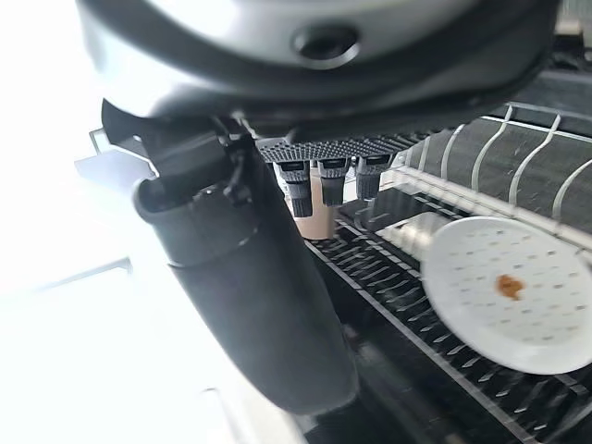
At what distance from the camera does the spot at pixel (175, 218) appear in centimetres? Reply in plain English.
I'd estimate 6.3 cm.
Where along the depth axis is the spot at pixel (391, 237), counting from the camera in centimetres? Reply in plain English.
Somewhere near 55.4 cm.
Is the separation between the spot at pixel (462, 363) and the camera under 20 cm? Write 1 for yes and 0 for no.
0
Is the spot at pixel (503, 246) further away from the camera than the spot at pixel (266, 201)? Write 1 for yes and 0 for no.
1
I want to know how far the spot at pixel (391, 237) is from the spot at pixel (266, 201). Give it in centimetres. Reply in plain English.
It comes to 52.3 cm.
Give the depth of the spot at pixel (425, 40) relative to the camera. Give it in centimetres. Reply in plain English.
Close to 4.6 cm.
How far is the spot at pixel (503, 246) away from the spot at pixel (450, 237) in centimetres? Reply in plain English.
They're about 5.6 cm apart.
